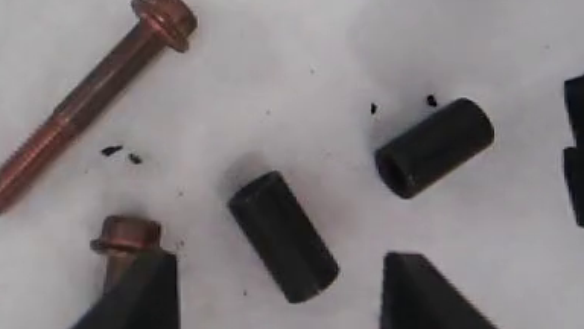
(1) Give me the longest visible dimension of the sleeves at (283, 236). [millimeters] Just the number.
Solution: 36
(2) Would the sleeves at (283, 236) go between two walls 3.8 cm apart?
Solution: yes
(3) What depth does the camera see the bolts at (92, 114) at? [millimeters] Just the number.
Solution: 200
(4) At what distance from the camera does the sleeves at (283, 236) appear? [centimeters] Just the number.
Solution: 21
